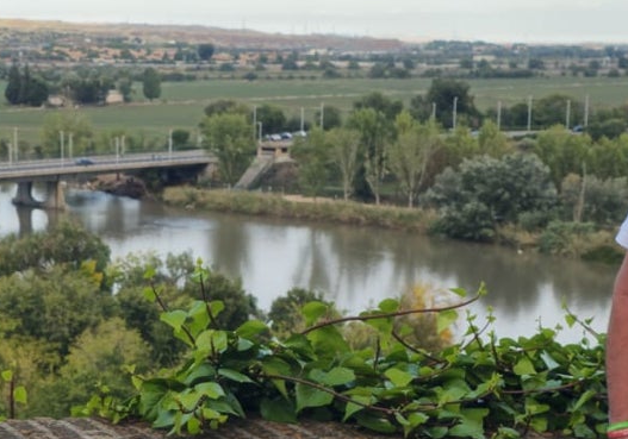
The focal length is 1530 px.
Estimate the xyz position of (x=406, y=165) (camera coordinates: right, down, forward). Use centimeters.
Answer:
(441, -255, 7259)

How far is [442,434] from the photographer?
218 cm

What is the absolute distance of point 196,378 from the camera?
216 cm

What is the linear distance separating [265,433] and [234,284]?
38.4 meters

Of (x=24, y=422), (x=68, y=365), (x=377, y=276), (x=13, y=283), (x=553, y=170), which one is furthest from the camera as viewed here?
(x=553, y=170)

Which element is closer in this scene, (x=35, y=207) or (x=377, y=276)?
(x=377, y=276)

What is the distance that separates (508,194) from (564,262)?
8581 millimetres

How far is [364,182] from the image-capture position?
75208mm

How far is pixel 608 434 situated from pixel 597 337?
1.77 feet

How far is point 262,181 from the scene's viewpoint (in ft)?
255

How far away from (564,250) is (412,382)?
181ft

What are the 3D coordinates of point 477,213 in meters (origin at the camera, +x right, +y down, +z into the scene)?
(6.69, -0.25, 62.52)

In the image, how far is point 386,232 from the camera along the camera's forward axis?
65113 mm

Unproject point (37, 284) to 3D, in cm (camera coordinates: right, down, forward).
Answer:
(-743, 179, 4224)

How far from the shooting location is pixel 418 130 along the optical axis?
74291 millimetres

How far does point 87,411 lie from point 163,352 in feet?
97.2

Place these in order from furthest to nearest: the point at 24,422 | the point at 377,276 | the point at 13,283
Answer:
the point at 377,276 > the point at 13,283 > the point at 24,422

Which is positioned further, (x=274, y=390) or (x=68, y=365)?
(x=68, y=365)

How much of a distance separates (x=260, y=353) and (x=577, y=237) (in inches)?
2202

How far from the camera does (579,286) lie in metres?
51.5

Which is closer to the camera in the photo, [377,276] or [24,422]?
[24,422]

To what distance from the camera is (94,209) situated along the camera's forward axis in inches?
2906

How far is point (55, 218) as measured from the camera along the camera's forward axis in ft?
227
